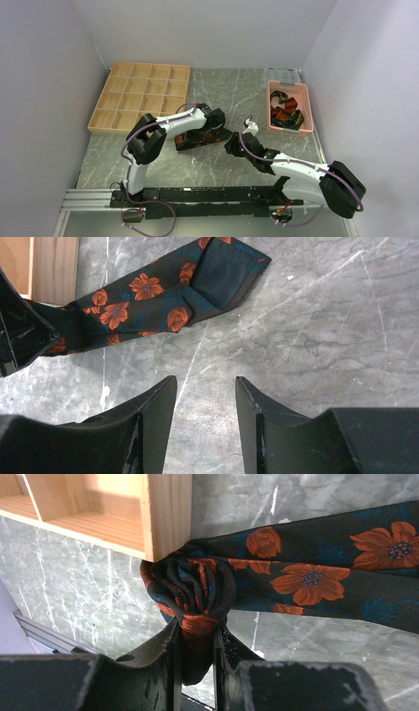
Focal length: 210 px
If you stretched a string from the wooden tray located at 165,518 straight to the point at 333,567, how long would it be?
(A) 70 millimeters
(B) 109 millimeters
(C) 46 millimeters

B

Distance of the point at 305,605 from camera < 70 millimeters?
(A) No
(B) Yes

A

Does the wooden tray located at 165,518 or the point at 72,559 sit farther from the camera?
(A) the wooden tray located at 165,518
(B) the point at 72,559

B

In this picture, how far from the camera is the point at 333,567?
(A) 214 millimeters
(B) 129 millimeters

B

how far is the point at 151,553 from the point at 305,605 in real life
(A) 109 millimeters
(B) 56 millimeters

A

